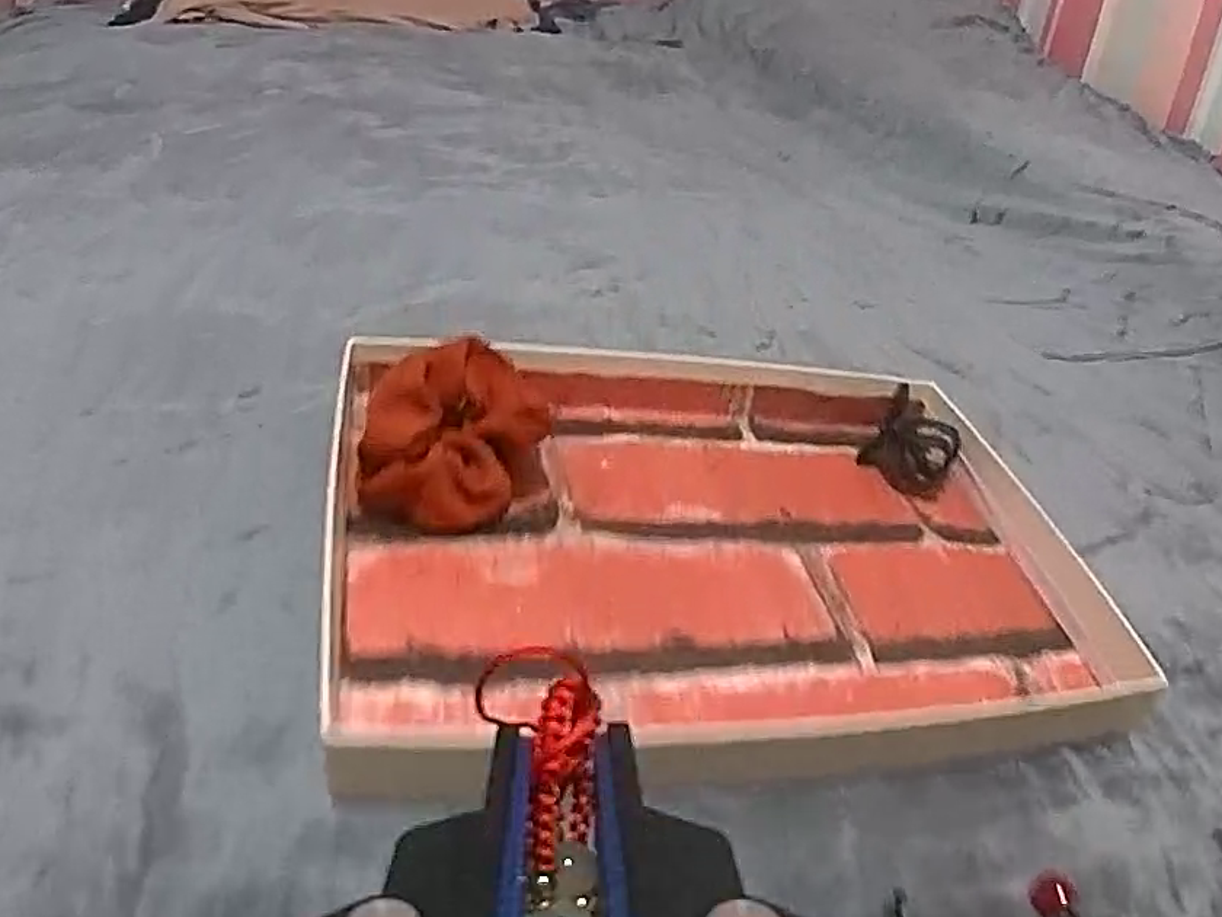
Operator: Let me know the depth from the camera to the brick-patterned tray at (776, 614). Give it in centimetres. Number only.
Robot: 35.9
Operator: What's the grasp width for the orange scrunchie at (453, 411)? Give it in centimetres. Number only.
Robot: 6.8
